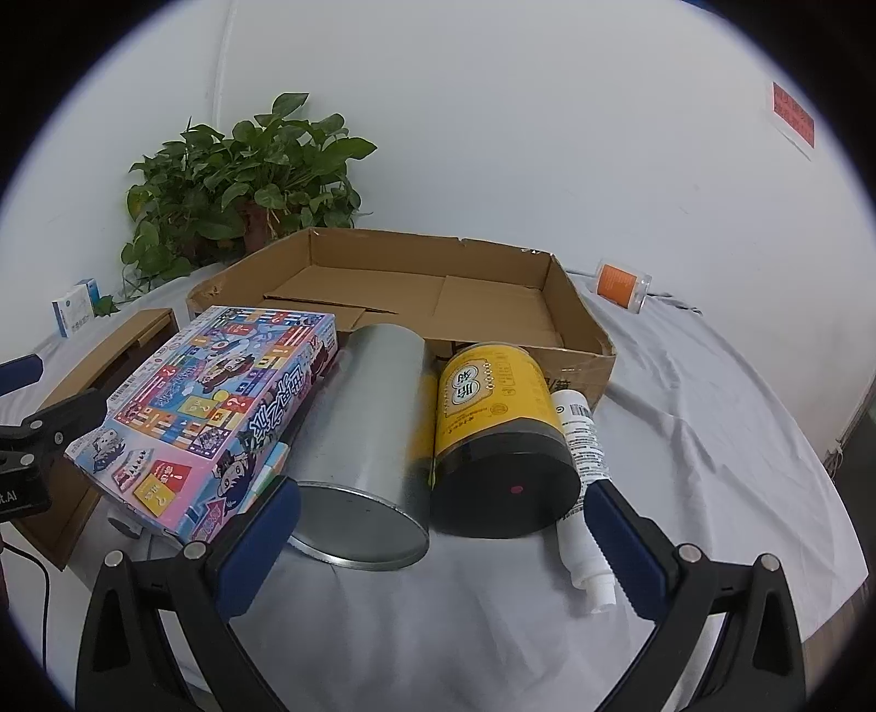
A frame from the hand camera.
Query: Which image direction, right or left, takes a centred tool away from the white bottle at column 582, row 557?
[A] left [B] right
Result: A
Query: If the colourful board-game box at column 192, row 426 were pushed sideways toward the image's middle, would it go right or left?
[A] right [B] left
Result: A
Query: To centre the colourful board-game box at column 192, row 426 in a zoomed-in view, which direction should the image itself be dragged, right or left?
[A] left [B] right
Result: B
